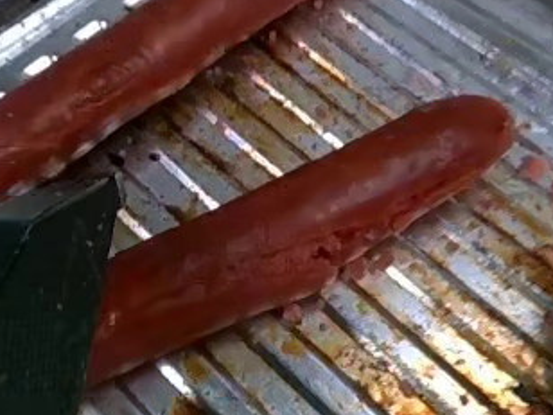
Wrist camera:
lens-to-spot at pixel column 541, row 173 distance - 12.9 centimeters
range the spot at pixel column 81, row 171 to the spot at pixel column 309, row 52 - 5.1 centimeters
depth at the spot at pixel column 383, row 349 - 11.8 centimeters
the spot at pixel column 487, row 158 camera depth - 11.6 centimeters
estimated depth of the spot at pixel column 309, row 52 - 14.6 centimeters
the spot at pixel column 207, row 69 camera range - 14.5 centimeters
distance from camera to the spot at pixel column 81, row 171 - 13.9 centimeters
